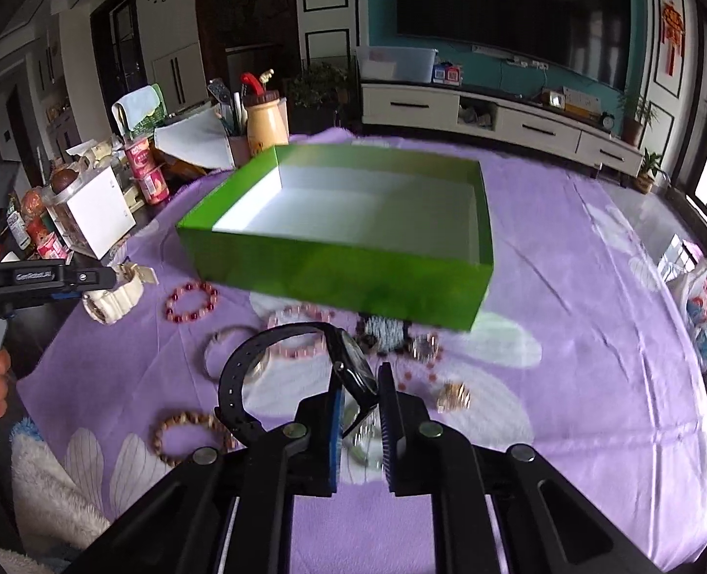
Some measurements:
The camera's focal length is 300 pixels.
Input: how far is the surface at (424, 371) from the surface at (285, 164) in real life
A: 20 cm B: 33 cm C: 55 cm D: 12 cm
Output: B
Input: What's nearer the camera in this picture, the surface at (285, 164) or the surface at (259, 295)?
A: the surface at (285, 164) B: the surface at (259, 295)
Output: B
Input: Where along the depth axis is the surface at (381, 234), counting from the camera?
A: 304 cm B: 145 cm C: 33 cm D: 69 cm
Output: C
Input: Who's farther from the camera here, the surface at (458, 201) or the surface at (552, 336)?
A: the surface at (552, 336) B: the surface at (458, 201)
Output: B
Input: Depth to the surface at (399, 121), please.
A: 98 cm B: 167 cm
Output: B
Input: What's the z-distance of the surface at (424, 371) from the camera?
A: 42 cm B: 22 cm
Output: B
